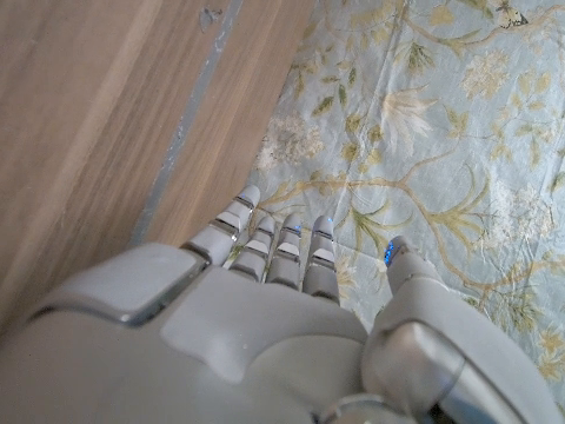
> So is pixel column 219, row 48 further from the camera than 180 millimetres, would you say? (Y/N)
Y
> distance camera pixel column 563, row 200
421 millimetres
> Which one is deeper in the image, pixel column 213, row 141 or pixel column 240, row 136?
pixel column 240, row 136
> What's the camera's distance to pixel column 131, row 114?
169 millimetres
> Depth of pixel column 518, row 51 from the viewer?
428 millimetres
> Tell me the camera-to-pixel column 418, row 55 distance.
456 millimetres
